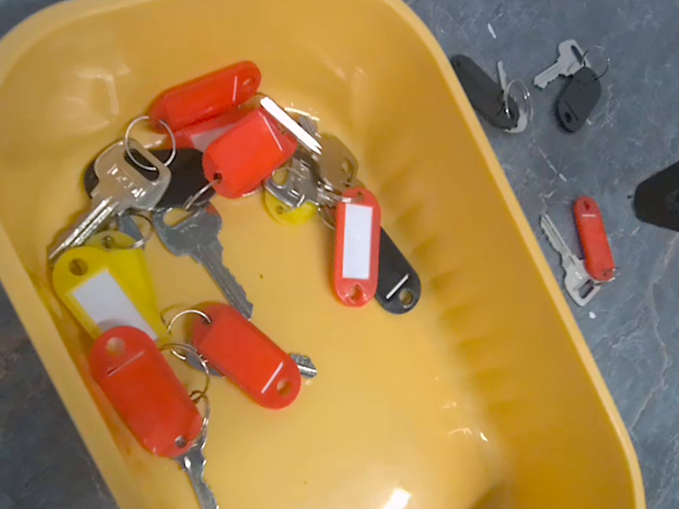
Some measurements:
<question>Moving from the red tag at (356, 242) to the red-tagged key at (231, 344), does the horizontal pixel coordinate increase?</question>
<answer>no</answer>
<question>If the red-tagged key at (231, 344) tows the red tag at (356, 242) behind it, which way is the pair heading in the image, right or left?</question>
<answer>left</answer>
